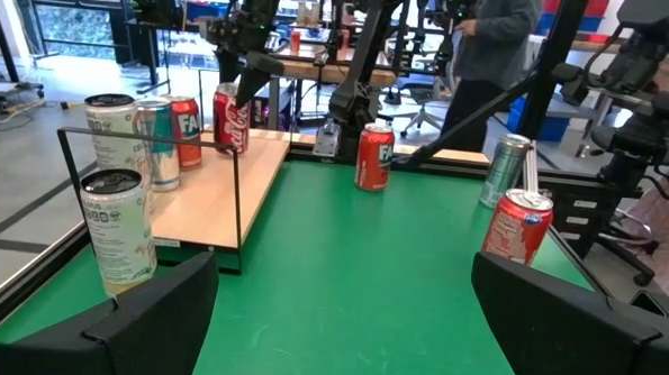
Input: A person faces the camera. To push the white can seen at x=112, y=192 toward the red can seen at x=523, y=217, which way should they slide it, their left or right?
Output: Left.
Input: To drag the red can seen at x=523, y=217 away from the centre of the photo, which way should it be pulled, right or left?
Output: Right.
Input: Suppose a robot must pull the white can seen at x=112, y=192, not push it, so it lines up with the image centre. Which side of the white can seen at x=112, y=192 should the gripper hold, right or left?
Output: Right.
